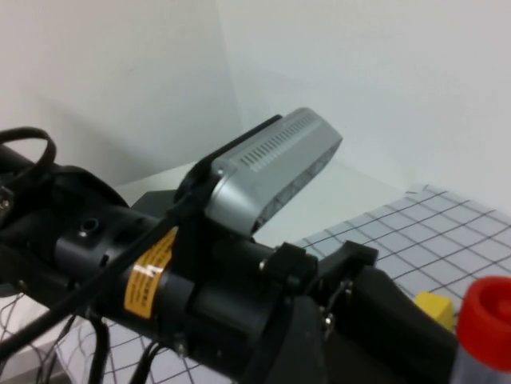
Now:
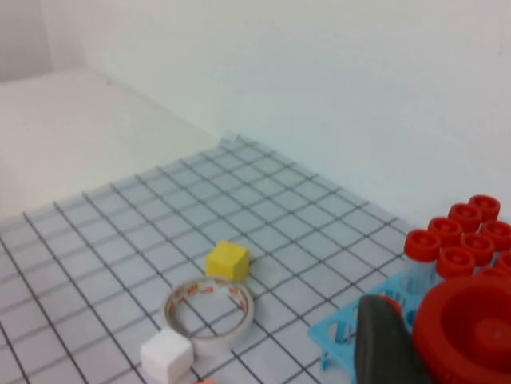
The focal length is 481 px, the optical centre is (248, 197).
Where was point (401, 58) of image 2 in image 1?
out of view
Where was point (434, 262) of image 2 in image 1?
out of view
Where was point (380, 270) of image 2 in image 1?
out of view
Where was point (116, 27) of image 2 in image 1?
[300, 98]
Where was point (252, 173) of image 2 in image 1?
[446, 222]
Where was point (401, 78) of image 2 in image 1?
out of view
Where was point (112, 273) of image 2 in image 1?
hidden
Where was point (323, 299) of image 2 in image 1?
out of view
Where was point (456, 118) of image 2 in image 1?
out of view
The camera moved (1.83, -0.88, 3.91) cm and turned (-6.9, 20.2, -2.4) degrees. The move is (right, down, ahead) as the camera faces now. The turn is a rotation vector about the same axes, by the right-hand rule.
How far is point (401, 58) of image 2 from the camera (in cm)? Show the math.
Match in image 1: out of view, so can't triangulate
Depth by eye ≈ 53.0 cm
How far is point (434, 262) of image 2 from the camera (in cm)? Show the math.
Match in image 1: out of view, so can't triangulate
Depth by eye ≈ 40.8 cm
